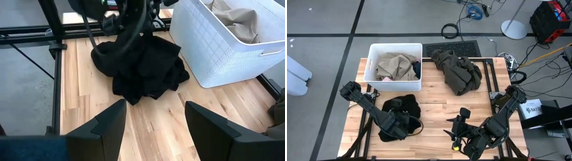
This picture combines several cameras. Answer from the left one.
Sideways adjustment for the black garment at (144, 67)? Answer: Left 0.2 in.
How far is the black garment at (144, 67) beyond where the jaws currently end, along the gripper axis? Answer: 11.3 in.
